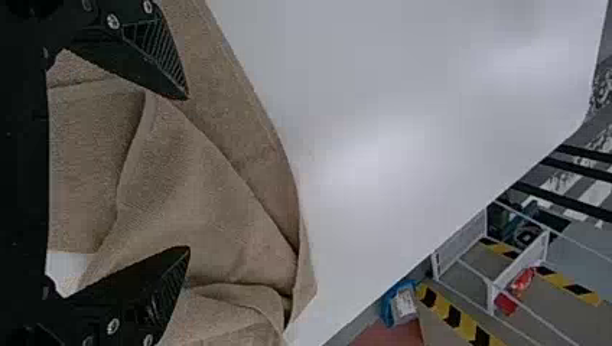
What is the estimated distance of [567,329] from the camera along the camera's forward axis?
1722 mm

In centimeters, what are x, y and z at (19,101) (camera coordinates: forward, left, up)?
(9.5, 8.9, 2.1)

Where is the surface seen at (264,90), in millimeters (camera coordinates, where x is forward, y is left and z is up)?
(311, 45, 81)

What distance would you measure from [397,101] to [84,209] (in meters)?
0.36

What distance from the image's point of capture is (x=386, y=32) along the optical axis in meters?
0.36

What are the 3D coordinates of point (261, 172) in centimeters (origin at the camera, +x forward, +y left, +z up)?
(33.0, 5.1, -0.1)

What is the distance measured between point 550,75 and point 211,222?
65.6 cm

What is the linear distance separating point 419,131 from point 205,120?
0.30m

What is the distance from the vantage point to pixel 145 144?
0.25 metres

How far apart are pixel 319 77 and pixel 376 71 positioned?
0.08 meters

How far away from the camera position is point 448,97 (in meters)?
0.46

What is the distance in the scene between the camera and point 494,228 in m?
2.44

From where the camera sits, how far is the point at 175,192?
0.27m

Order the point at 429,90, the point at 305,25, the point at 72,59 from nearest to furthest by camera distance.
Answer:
the point at 72,59 → the point at 305,25 → the point at 429,90

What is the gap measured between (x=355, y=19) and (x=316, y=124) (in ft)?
0.40

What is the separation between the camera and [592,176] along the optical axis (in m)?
1.94

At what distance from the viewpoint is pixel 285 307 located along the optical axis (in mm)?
401

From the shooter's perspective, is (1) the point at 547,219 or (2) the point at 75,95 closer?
(2) the point at 75,95

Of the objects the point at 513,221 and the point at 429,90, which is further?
the point at 513,221

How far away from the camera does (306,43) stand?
0.32m

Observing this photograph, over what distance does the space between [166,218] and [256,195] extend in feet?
0.30

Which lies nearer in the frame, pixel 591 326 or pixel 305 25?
pixel 305 25

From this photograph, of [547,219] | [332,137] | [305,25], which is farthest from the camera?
[547,219]
